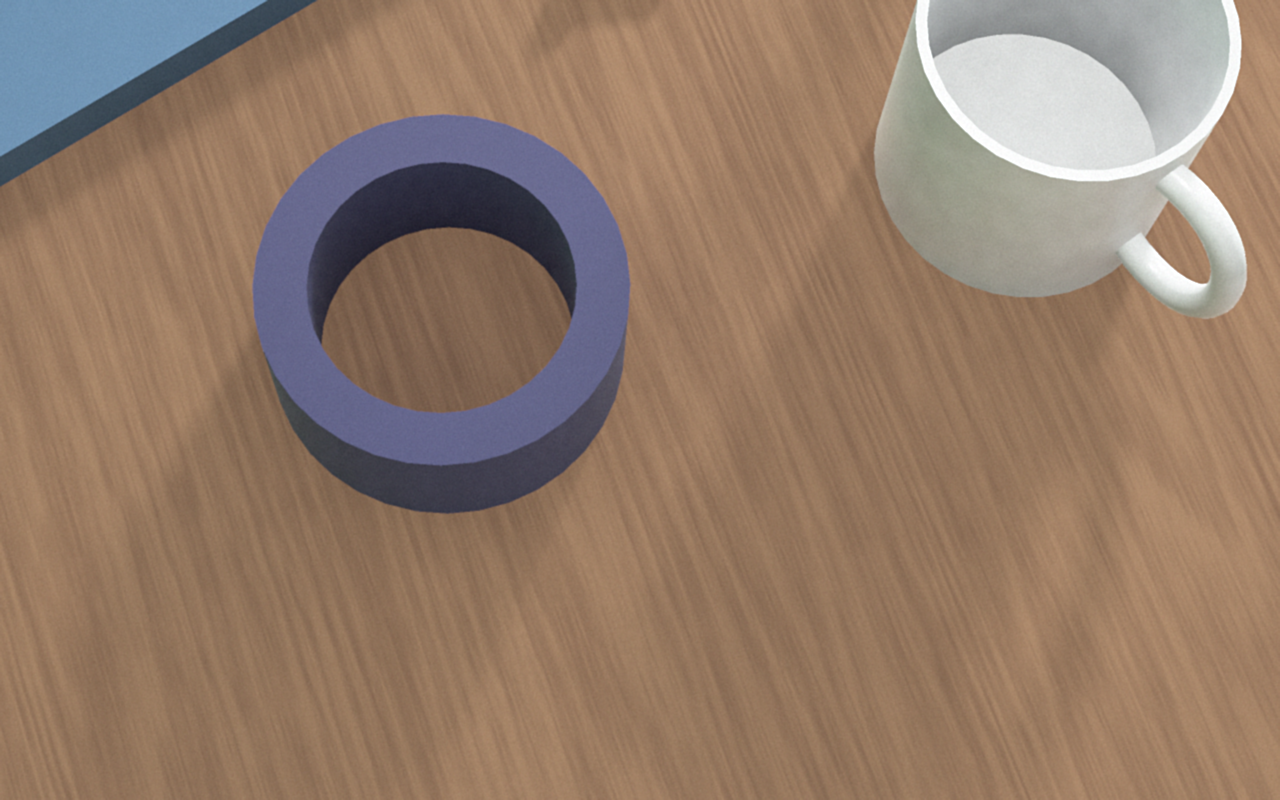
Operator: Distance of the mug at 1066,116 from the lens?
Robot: 736 millimetres
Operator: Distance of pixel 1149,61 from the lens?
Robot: 718 millimetres
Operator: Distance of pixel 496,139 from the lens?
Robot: 678 millimetres
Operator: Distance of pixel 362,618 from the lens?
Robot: 680 millimetres
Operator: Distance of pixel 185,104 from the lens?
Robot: 730 millimetres
